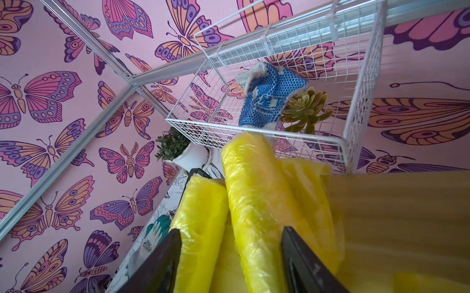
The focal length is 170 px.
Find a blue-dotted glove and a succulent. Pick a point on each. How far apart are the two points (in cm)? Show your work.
Blue-dotted glove: at (269, 101), depth: about 26.5 cm
Succulent: at (305, 111), depth: about 20.9 cm
Gap in the image plane: about 4.2 cm
Depth gap = 26.5 - 20.9 = 5.6 cm
Straight-line distance = sqrt(gap in the image plane^2 + depth gap^2) = sqrt(4.2^2 + 5.6^2) = 7.0 cm
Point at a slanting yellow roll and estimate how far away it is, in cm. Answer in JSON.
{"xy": [257, 203], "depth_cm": 11.1}
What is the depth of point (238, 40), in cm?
28.7
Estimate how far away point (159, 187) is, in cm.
85.3
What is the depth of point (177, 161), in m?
0.68
